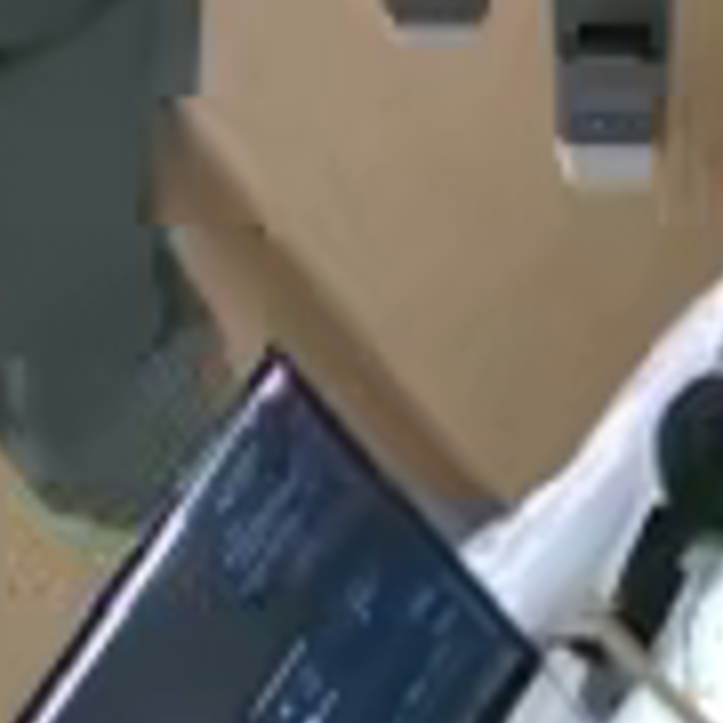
depth at the point at (389, 293): 2.6 m
distance camera to the point at (518, 36): 2.7 m
the point at (574, 486) depth from viewpoint: 1.1 m
real distance the point at (365, 44) to the point at (389, 293): 0.5 m
lens-to-point at (718, 365) distance: 1.1 m
the point at (365, 44) depth: 2.7 m
